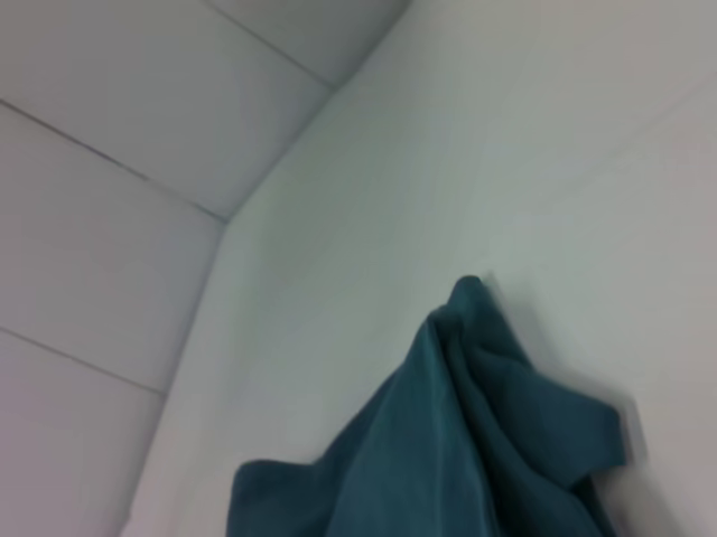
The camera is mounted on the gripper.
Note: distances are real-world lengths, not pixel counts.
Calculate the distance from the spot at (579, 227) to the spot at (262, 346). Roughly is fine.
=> Approx. 47 centimeters.
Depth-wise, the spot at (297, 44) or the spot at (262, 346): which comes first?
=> The spot at (262, 346).
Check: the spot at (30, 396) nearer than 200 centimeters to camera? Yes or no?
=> Yes.
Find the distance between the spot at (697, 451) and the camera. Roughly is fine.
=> Approx. 27 centimeters.
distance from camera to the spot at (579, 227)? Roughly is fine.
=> Approx. 39 centimeters.
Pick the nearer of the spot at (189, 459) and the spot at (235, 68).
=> The spot at (189, 459).
